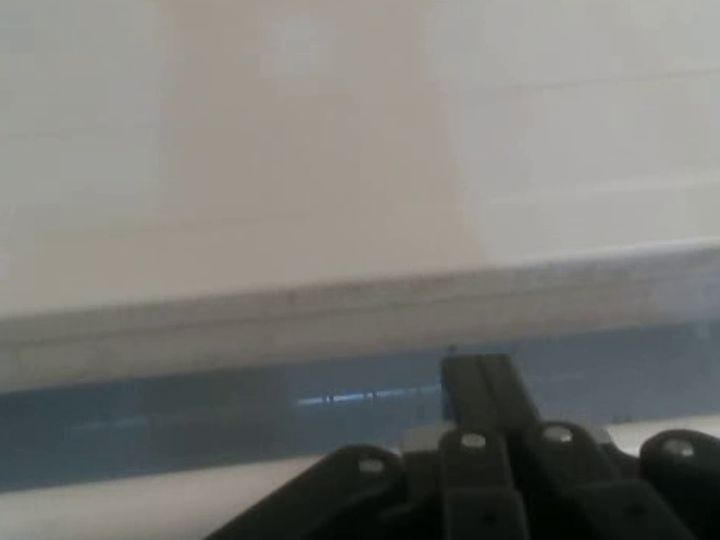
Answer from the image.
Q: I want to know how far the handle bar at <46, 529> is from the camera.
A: 0.233 meters
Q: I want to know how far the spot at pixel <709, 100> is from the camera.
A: 0.279 meters
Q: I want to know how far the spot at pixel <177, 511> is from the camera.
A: 0.238 meters
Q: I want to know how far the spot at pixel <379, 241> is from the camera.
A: 0.254 meters
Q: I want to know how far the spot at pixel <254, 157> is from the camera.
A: 0.263 meters
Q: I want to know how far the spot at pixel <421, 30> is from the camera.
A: 0.285 meters
